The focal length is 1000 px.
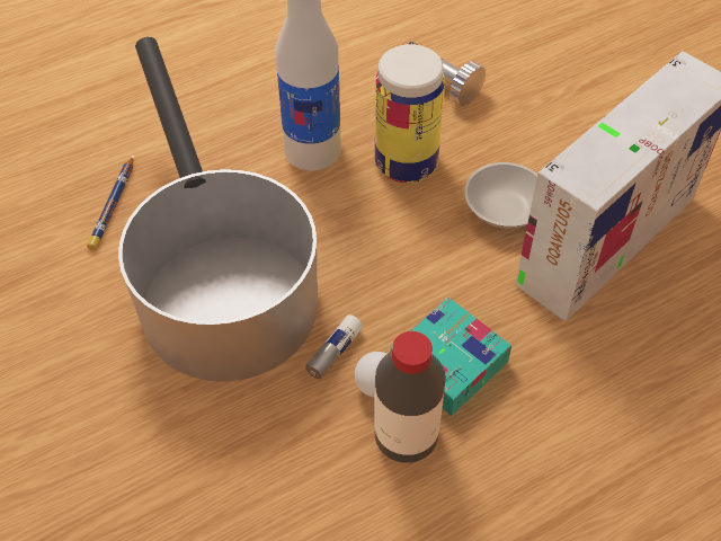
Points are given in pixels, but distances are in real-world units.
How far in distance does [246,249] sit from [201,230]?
0.047 meters

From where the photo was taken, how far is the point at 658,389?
2.882 ft

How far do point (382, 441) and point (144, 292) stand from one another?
0.272 meters

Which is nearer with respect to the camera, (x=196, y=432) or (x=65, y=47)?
(x=196, y=432)

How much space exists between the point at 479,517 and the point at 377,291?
9.45 inches

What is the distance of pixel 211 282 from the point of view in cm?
94.5

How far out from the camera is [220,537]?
0.798 metres

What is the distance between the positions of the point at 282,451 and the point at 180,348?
0.123m

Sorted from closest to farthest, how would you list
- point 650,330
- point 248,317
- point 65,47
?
point 248,317 → point 650,330 → point 65,47

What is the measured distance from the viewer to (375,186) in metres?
1.023

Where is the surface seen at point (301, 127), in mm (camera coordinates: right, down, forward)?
(-59, -141, 988)

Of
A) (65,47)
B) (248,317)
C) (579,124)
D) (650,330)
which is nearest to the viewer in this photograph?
(248,317)

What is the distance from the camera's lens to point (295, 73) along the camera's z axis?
93.2 centimetres

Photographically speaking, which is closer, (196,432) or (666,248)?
(196,432)

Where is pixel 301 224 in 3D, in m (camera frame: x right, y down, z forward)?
(-0.054, -0.042, 0.906)

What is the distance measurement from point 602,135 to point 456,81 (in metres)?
0.254

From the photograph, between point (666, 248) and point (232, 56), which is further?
point (232, 56)

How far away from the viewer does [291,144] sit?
1017mm

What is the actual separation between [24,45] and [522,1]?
0.590 metres

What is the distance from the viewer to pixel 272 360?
880mm

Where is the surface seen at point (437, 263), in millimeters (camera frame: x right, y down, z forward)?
(75, -7, 963)

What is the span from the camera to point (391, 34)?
1.165m

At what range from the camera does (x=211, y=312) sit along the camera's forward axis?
0.924 m
